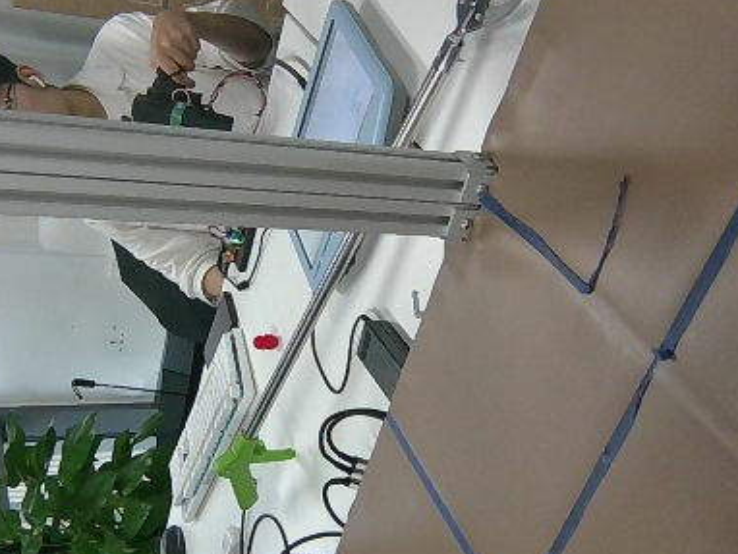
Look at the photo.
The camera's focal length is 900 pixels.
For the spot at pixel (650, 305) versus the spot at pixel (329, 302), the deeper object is the spot at pixel (329, 302).
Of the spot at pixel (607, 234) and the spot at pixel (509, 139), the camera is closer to the spot at pixel (607, 234).
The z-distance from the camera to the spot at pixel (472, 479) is 717 millimeters.
